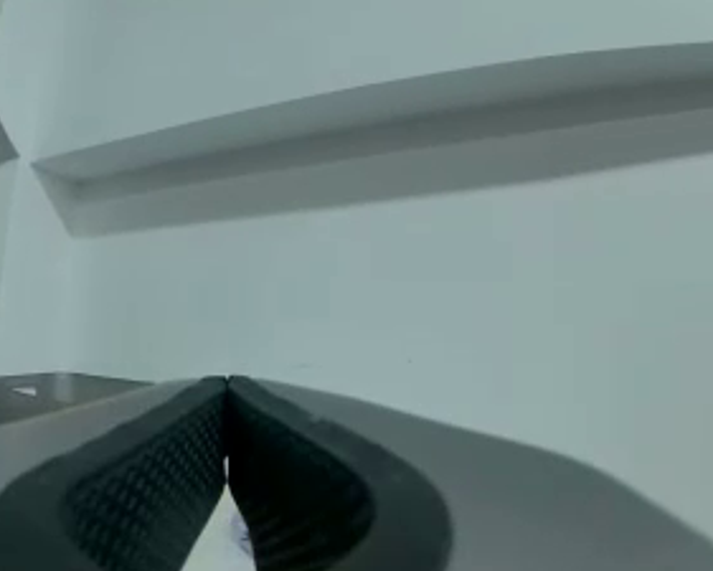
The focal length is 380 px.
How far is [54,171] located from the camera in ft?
2.189

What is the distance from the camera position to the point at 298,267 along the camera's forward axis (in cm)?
71.6

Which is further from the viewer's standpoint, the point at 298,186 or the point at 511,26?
the point at 298,186

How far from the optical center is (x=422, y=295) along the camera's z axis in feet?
2.297

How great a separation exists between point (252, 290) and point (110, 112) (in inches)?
18.45

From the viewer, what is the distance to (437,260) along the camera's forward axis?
27.73 inches

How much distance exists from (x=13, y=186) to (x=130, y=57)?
1.286 ft

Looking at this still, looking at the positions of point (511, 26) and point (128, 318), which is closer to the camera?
point (511, 26)

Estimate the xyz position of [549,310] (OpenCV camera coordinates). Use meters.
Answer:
(0.332, 0.051, 0.686)

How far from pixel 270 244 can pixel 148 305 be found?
11.58 inches

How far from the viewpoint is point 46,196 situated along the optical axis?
662mm

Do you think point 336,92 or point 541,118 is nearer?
point 336,92

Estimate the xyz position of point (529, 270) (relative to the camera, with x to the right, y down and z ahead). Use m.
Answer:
(0.302, -0.019, 0.694)

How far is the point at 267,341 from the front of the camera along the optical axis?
707mm

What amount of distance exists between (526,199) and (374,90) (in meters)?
0.338

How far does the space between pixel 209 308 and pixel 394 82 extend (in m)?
0.534

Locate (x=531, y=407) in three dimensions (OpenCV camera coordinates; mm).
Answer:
(298, 207, 673)

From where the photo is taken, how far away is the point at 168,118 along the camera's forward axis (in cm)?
58.9

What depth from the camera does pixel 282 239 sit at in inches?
28.43

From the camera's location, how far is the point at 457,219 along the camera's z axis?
2.324 ft

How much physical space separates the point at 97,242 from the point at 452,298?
2.506 feet
